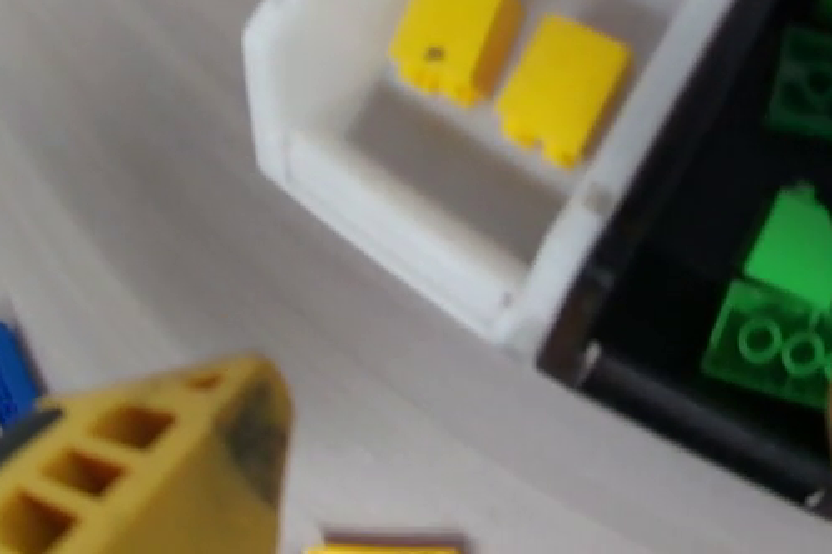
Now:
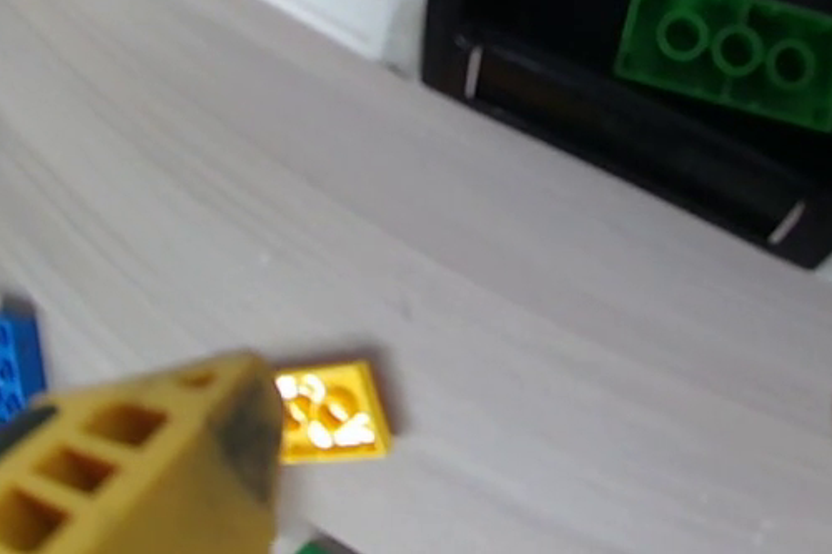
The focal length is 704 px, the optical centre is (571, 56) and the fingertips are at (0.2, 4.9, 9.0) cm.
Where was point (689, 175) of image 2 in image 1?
[748, 453]
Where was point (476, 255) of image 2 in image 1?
[561, 482]
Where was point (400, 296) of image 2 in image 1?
[490, 505]
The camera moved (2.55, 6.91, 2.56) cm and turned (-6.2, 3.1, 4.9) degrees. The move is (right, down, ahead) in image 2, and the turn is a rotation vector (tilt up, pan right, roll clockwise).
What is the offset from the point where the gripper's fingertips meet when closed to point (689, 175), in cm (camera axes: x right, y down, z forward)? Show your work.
In image 1: (748, 453)
Lens distortion: too large to triangulate
Depth by eye ≈ 17.2 cm
Right of the camera = (x - centre x) * depth / focal length = (689 - 571) * 17.2 / 704 = 2.9 cm
Down from the camera = (y - centre y) * depth / focal length = (175 - 56) * 17.2 / 704 = 2.9 cm
From the fingertips = (right, down, depth) - fingertips = (2.9, 2.9, 17.2) - (0.2, 4.9, 9.0) = (2.7, -2.0, 8.2) cm
Is that point where the fingertips would close? no
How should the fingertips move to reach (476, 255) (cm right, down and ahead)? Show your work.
In image 1: (561, 482)
Lens distortion: too large to triangulate
Depth by eye ≈ 21.0 cm
Right of the camera ≈ -2.9 cm
Down from the camera ≈ 6.2 cm
From the fingertips = (right, down, depth) - fingertips = (-2.9, 6.2, 21.0) - (0.2, 4.9, 9.0) = (-3.1, 1.3, 12.0) cm
Is that point where the fingertips would close? no
